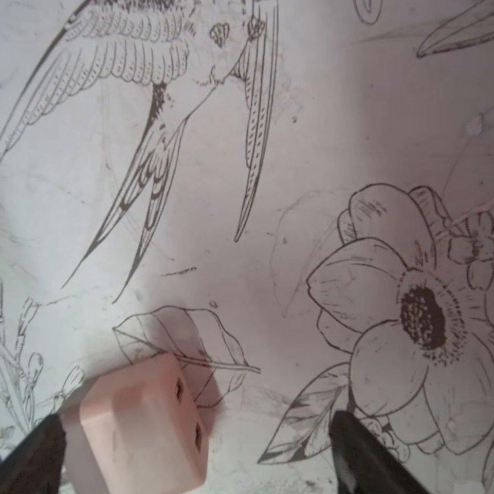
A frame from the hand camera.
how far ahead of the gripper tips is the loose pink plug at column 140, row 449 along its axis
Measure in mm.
11 mm more.
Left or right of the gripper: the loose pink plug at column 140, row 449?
I'd say left.
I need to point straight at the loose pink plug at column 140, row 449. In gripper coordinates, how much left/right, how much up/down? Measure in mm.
It's 20 mm left and 23 mm down in the gripper's frame.
